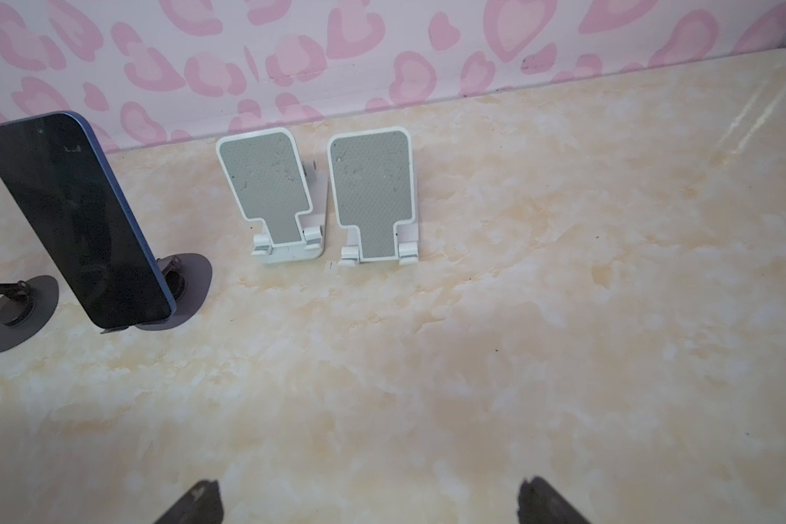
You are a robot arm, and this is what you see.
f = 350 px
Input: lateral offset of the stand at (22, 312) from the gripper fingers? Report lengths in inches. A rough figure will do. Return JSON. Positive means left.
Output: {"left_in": 14}
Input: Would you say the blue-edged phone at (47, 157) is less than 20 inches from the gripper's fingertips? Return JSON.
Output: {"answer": true}
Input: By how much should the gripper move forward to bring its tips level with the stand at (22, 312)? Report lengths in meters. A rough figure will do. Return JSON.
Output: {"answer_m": 0.26}
